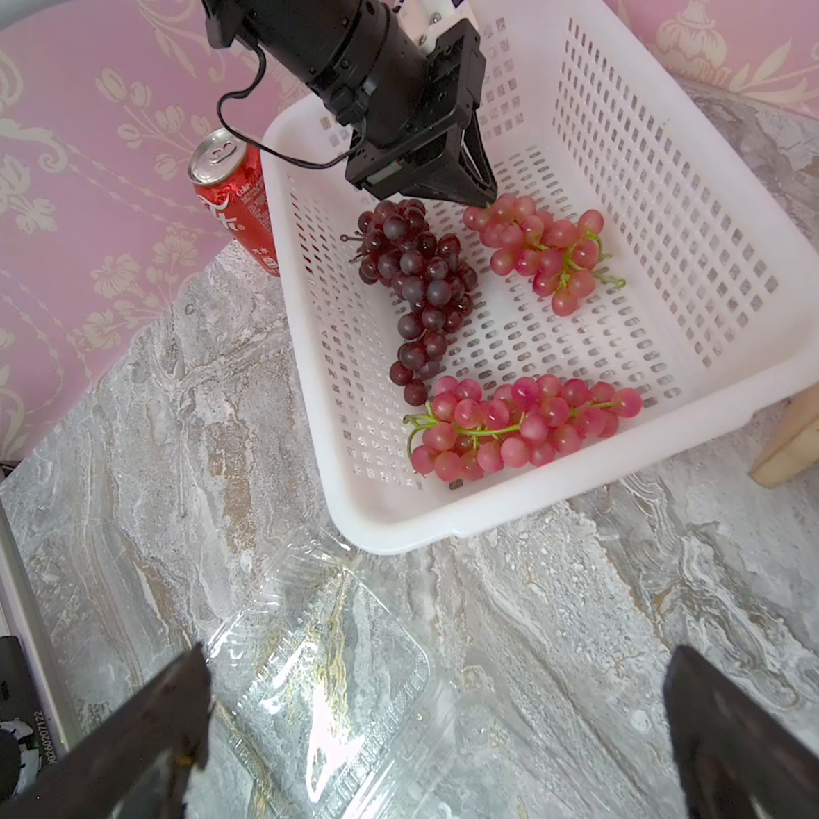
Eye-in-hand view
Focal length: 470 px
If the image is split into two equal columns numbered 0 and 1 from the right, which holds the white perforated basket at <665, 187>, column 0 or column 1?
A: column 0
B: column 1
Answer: A
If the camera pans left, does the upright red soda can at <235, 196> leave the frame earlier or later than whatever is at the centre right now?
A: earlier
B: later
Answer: B
